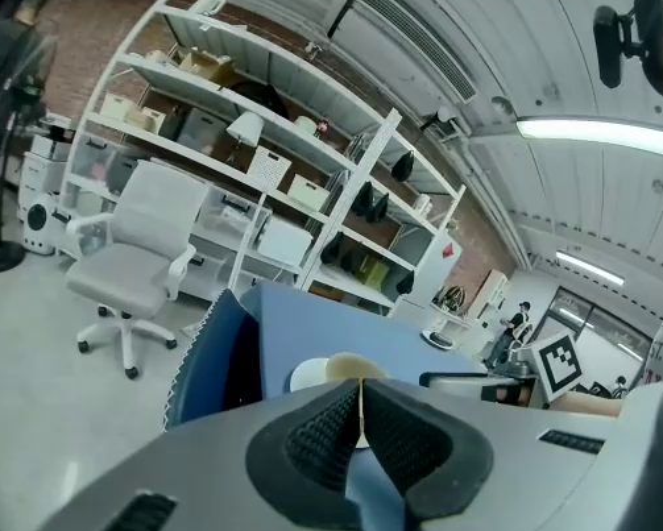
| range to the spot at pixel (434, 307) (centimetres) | 224 |
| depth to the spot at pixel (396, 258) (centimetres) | 169 |
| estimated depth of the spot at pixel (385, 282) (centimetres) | 206 |
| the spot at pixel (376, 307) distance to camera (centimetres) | 209 |
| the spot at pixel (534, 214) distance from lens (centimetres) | 220 |
